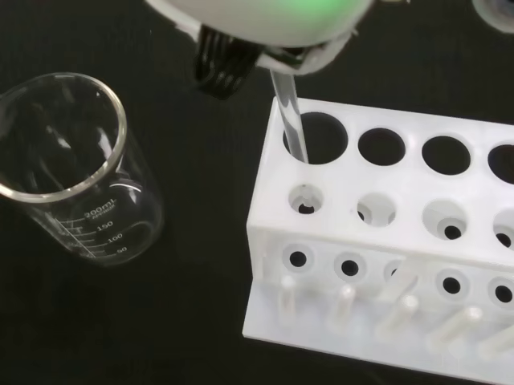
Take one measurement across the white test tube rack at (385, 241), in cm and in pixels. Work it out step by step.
True size ~ 13.4 cm
Edge pixels: (372, 361), (404, 112)
Apparent size = sqrt((404 - 372)**2 + (361 - 112)**2) = 251 px
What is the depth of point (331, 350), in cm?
26.9
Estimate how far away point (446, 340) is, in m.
0.248
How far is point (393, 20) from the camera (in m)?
0.381
